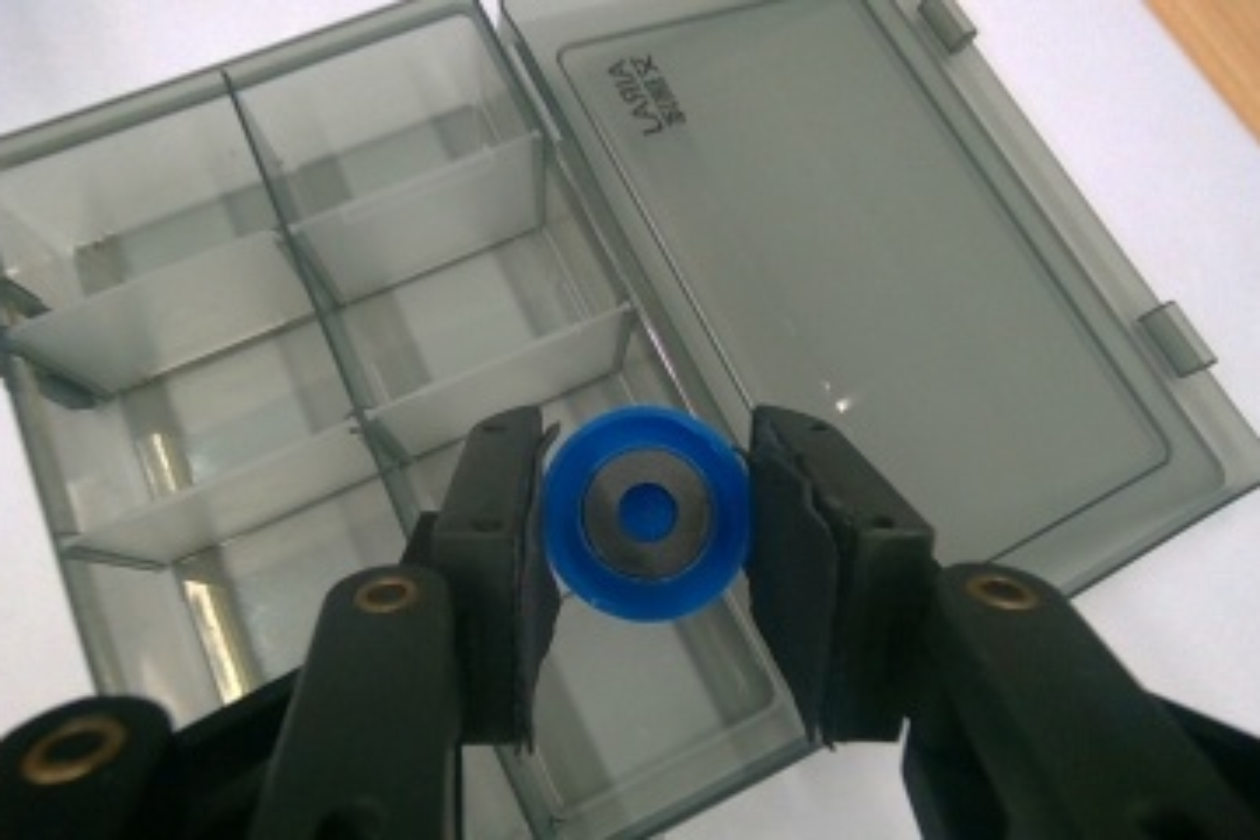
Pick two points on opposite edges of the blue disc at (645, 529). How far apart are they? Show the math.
Physical size: about 2.6 cm
Endpoints: (645, 407), (645, 621)
Size in pixels = 621 - 407 = 214 px
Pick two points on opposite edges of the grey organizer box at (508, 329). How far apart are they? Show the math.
Physical size: about 28.0 cm
Endpoints: (15, 403), (1108, 240)
Size in pixels = sqrt((1108 - 15)^2 + (403 - 240)^2) = 1105 px
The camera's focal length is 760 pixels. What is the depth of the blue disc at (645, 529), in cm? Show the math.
Depth = focal length * physical size / size in pixels = 760 * 2.6 / 214 = 9.2 cm
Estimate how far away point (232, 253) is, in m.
0.169
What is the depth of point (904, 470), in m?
0.199
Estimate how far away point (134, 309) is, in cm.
17.2
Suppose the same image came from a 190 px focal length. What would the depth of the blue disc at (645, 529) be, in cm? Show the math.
Depth = focal length * physical size / size in pixels = 190 * 2.6 / 214 = 2.3 cm
